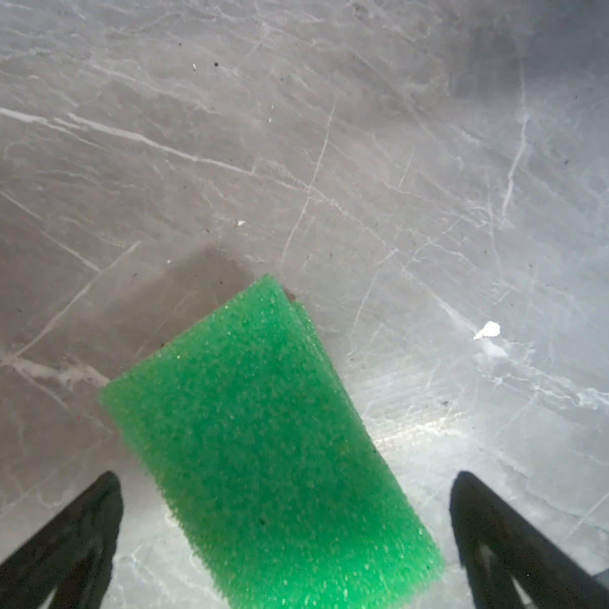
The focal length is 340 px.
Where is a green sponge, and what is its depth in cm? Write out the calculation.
Pixel: (234, 413)
Edge pixels: (184, 532), (361, 422)
Apparent span = √((361 − 184)² + (532 − 422)²) = 208 px
Physical span ≈ 6.7 cm
Depth = focal length × physical span / apparent span = 340 × 6.7 / 208 = 11.0 cm
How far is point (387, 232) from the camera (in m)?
0.162
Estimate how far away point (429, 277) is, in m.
0.163
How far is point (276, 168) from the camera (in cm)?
15.8
